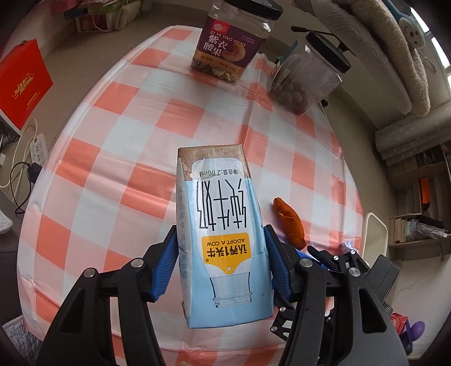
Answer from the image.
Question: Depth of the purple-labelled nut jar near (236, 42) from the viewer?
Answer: 18.9 cm

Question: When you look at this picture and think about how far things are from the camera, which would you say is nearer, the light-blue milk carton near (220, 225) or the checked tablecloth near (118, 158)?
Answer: the light-blue milk carton

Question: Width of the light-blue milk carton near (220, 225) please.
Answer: 5.0 cm

